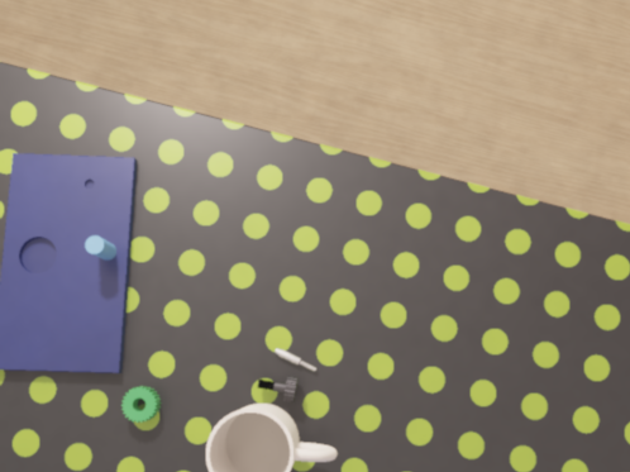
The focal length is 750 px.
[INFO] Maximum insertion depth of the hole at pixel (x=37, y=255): 0.7 centimeters
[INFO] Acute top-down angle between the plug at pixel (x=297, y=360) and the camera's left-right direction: 26 degrees
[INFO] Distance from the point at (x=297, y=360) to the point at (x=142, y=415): 15.5 centimeters
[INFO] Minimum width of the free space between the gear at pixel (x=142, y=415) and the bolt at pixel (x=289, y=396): 9.5 centimeters
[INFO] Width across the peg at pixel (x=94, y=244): 1.7 centimeters
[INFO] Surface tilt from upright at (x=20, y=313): 90 degrees
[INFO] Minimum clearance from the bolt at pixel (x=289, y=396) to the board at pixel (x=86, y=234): 13.4 centimeters
